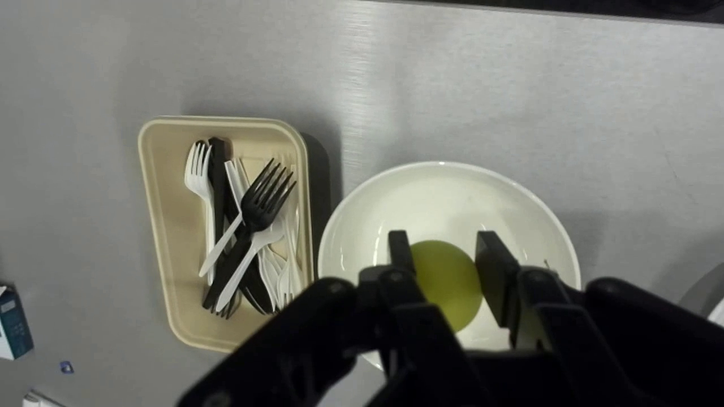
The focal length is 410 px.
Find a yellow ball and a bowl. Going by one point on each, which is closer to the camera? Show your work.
Yellow ball: pixel (448, 280), depth ≈ 15.8 cm
Bowl: pixel (443, 199), depth ≈ 32.8 cm
Compare the depths: 15.8 < 32.8
Closer: yellow ball
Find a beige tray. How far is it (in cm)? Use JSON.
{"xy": [257, 148], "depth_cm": 36.9}
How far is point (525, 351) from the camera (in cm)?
9.9
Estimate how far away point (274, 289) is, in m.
0.386
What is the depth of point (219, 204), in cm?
38.2
